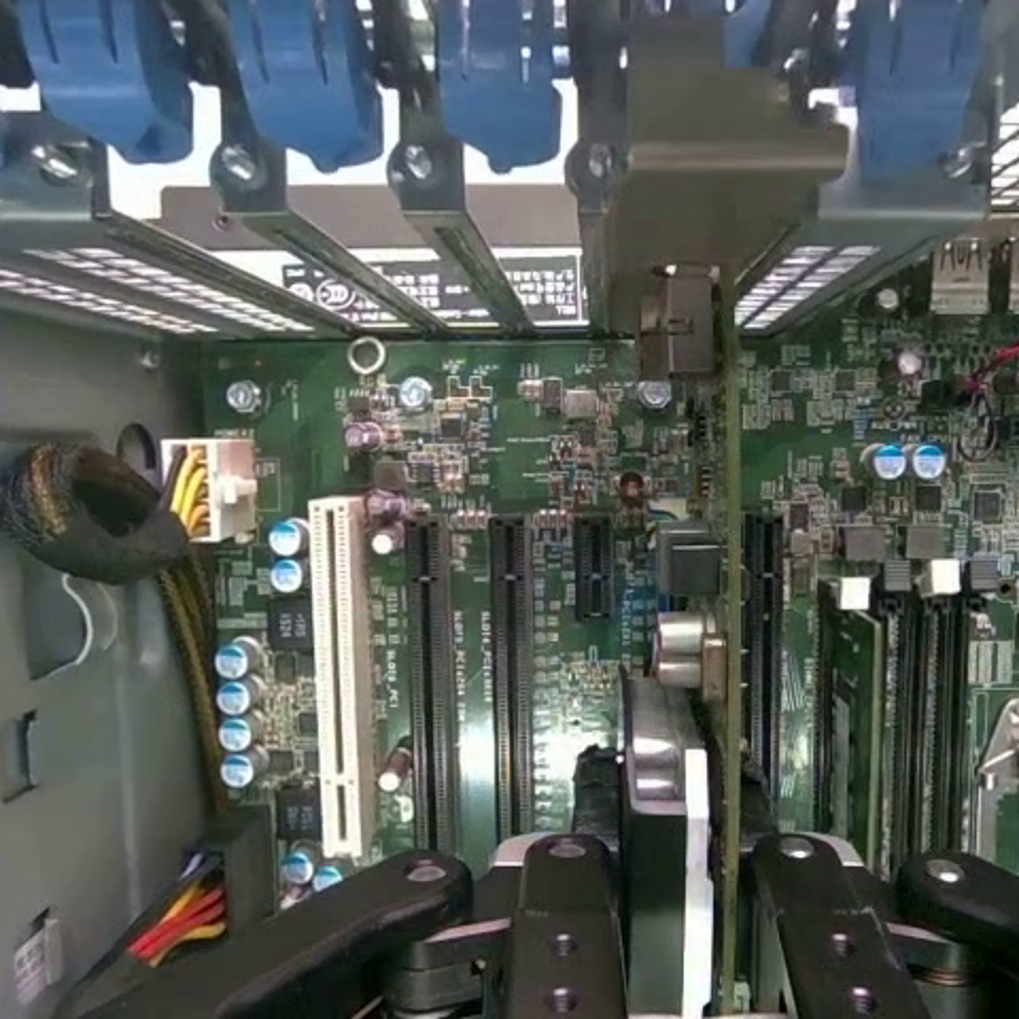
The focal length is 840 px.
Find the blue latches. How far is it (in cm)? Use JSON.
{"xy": [495, 77], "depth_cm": 8.1}
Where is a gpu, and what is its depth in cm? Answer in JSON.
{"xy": [669, 722], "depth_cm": 13.1}
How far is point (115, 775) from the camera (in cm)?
17.8
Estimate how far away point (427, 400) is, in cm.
20.3
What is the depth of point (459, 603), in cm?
20.7
